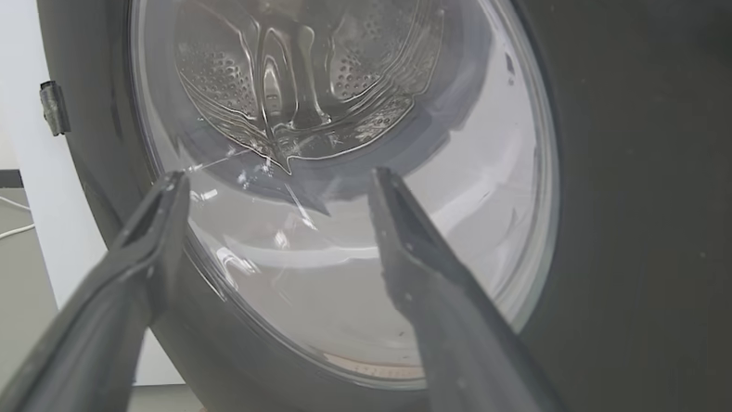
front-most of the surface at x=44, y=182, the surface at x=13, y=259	the surface at x=44, y=182
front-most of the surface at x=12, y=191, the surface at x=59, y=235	the surface at x=59, y=235
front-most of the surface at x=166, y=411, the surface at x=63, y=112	the surface at x=63, y=112
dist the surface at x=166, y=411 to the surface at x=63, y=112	46 cm
